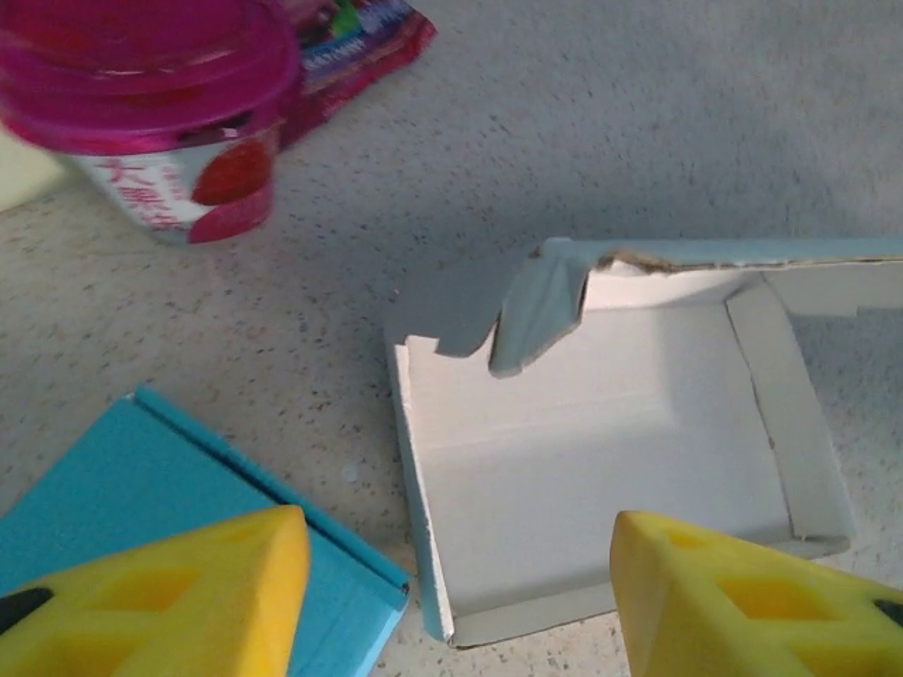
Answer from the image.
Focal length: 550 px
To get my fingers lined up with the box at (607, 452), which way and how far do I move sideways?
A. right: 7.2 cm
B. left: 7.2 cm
A
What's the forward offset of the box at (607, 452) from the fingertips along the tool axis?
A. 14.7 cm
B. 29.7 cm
A
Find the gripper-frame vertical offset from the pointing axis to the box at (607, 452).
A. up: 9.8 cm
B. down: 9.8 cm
B
